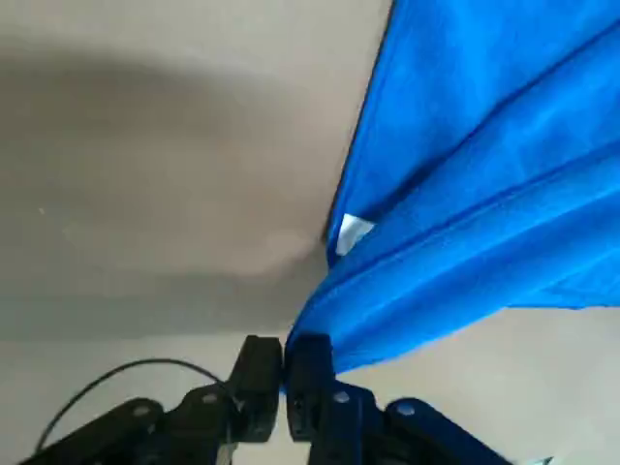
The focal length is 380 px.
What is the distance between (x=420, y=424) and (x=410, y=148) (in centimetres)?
12.7

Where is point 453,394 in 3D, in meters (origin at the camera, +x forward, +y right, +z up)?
(0.310, 0.117, -0.132)

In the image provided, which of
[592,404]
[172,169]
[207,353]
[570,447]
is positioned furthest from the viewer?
[570,447]

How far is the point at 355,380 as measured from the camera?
0.26 metres

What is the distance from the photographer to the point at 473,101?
0.581 ft

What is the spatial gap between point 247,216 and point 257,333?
0.245 ft

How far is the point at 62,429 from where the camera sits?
0.20 m

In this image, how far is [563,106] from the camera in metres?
0.19

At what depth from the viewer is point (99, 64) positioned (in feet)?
0.43

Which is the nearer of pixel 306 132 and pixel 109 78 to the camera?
pixel 109 78

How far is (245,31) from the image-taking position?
0.455ft

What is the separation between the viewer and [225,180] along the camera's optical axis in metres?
0.16

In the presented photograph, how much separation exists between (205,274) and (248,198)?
45 mm

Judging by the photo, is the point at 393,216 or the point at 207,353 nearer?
the point at 393,216

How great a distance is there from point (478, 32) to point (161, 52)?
0.431ft

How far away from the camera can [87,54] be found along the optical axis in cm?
12.8

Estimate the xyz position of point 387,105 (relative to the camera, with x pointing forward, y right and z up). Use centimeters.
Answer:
(16.6, 3.3, 5.9)

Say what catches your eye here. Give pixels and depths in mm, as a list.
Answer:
- small white tag (352,231): 191 mm
